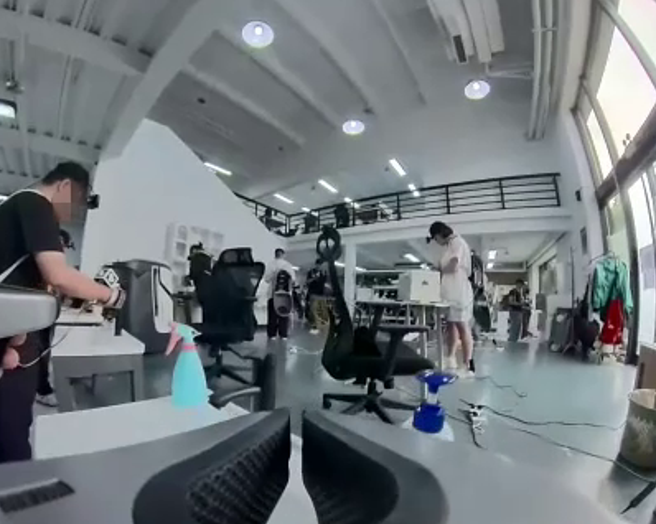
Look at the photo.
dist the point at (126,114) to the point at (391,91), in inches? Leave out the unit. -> 279.1
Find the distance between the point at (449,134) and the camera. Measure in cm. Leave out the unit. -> 676.3
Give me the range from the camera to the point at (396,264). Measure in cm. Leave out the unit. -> 887.9
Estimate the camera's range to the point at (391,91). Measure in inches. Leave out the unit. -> 263.1
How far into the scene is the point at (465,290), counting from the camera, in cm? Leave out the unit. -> 258.5
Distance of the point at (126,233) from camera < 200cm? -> no
